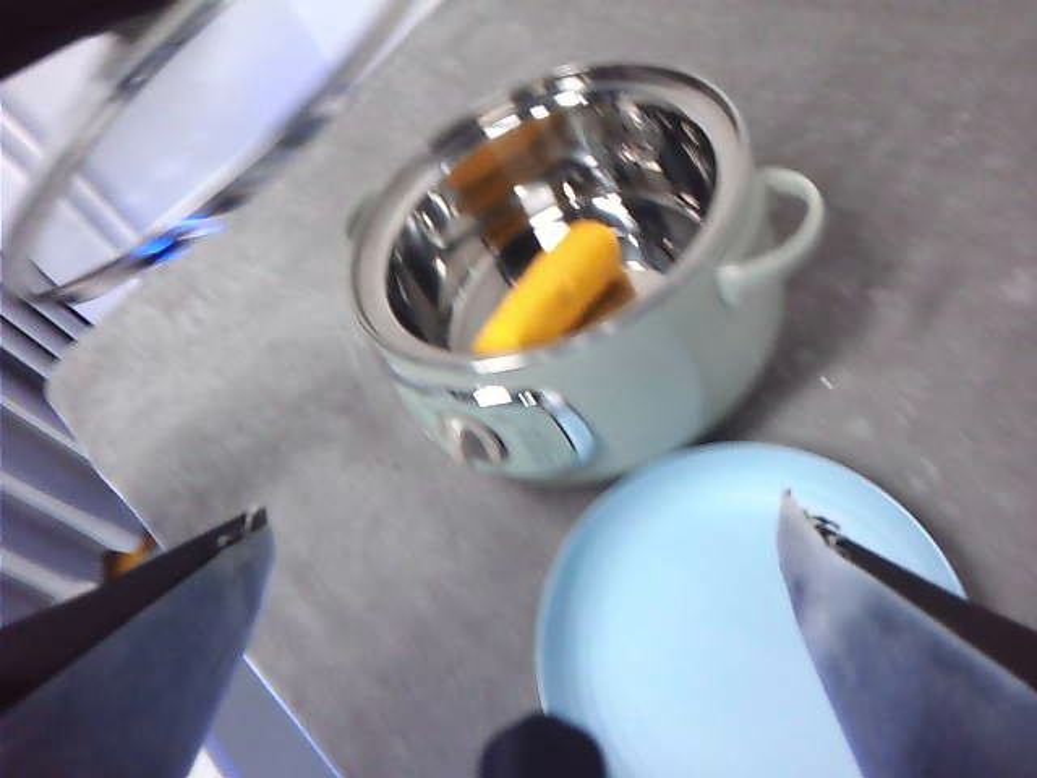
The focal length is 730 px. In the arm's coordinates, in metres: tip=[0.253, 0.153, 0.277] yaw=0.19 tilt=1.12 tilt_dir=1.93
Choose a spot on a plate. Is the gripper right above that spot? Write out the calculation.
Plate: pixel (713, 632)
Spot straight below the gripper: below the image
Error right in the image ≈ 0.013 m
Error up in the image ≈ 0.083 m
Image right, in the arm's axes = (cos(yaw), sin(yaw)) = (cos(0.19), sin(0.19)) = (0.982, 0.189)
Image up, in the arm's axes = (-sin(yaw), cos(yaw)) = (-0.189, 0.982)
Move = error right · image right + error up · image up = 0.013 · (0.982, 0.189) + 0.083 · (-0.189, 0.982) = (-0.003, 0.084) m
Target = tip + move = (0.253, 0.153) + (-0.003, 0.084) = (0.250, 0.237) m
Length of the move = √((-0.003)² + 0.084²) = 0.084 m
Lined up (within 0.02 m)? 0.084 ≥ 0.02, so no
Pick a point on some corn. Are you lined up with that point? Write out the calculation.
Corn: pixel (550, 290)
Spot straight below the gripper: below the image
Error right in the image ≈ -0.045 m
Error up in the image ≈ 0.265 m
Image right, in the arm's axes = (cos(yaw), sin(yaw)) = (cos(0.19), sin(0.19)) = (0.982, 0.189)
Image up, in the arm's axes = (-sin(yaw), cos(yaw)) = (-0.189, 0.982)
Move = error right · image right + error up · image up = -0.045 · (0.982, 0.189) + 0.265 · (-0.189, 0.982) = (-0.094, 0.252) m
Target = tip + move = (0.253, 0.153) + (-0.094, 0.252) = (0.159, 0.405) m
Length of the move = √((-0.094)² + 0.252²) = 0.269 m
Lined up (within 0.02 m)? 0.269 ≥ 0.02, so no
